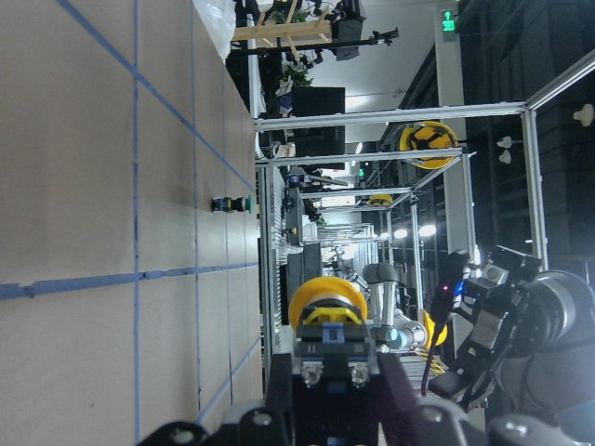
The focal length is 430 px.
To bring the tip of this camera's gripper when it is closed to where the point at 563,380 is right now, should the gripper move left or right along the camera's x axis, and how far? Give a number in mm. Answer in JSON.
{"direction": "right", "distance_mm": 285}

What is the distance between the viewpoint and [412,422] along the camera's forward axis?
0.111m

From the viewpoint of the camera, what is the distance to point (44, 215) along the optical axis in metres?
0.332

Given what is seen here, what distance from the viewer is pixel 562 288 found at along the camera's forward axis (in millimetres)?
468

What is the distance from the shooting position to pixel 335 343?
0.155 metres

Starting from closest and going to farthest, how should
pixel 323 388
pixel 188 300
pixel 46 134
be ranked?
pixel 323 388
pixel 46 134
pixel 188 300

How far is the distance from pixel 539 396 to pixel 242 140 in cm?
98.5

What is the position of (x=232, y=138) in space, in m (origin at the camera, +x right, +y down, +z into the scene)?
(-0.173, -0.221, 1.112)

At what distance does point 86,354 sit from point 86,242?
99mm

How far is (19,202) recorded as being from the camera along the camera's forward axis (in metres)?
0.305

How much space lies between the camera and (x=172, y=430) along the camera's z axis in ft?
0.342

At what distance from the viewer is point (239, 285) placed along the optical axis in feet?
3.594

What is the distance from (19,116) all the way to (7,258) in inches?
4.05

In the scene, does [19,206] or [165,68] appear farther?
[165,68]

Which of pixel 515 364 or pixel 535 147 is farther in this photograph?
pixel 535 147

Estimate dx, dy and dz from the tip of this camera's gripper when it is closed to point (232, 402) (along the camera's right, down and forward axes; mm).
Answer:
(-160, 334, 787)

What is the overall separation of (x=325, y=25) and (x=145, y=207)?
88.3 centimetres

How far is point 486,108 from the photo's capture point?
1384 mm

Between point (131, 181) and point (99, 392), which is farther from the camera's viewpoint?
point (131, 181)

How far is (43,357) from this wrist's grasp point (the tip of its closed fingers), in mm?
264

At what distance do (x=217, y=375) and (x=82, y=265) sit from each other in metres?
0.513

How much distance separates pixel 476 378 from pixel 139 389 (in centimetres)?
35.6

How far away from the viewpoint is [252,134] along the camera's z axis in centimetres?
144.9

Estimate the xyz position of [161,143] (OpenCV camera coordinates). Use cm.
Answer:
(-19.0, -11.1, 59.1)

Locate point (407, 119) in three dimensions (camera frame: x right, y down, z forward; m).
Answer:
(0.357, -0.350, 1.430)

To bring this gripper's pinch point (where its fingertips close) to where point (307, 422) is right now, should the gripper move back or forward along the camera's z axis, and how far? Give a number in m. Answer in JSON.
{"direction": "back", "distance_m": 0.018}

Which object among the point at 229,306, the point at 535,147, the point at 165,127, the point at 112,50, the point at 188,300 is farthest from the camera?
the point at 535,147
